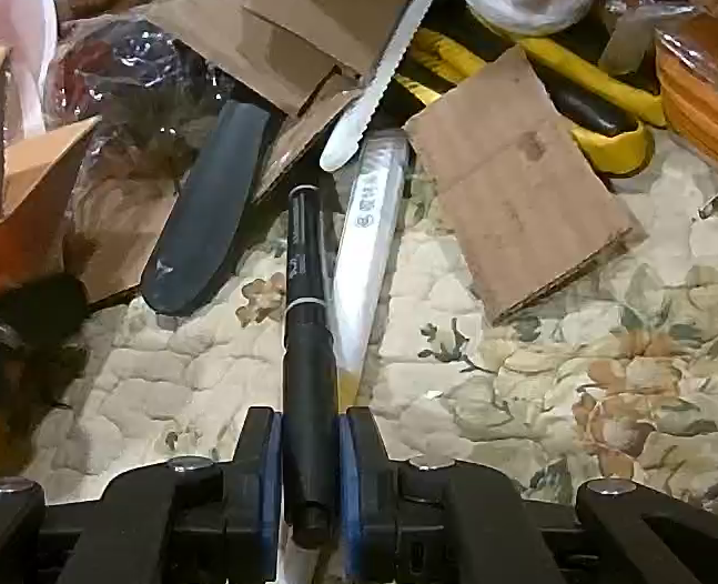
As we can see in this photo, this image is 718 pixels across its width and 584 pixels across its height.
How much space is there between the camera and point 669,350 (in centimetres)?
17.0

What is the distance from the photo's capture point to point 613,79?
216 millimetres

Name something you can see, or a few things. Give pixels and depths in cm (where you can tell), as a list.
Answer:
- black pen [306, 331]
- white tube [367, 231]: 21.3 cm
- black-handled knife [223, 198]: 23.2 cm

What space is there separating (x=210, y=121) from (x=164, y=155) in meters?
0.02

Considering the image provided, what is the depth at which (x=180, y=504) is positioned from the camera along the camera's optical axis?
0.302 ft

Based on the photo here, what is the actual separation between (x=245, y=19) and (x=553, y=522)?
7.56 inches

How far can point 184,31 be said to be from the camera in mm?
240

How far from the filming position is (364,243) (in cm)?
21.1

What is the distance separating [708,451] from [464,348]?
2.44 inches

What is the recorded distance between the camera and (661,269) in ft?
0.61

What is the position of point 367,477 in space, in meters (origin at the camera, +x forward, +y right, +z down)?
(0.102, 0.001, 0.023)

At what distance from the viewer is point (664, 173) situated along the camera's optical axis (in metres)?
0.20

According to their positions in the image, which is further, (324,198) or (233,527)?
(324,198)

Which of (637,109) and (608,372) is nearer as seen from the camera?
(608,372)

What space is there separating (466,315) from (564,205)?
0.113ft

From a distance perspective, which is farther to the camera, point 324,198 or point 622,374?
point 324,198

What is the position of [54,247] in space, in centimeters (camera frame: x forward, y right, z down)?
(22.9, -8.8, -1.2)

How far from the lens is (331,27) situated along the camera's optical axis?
23.1 centimetres
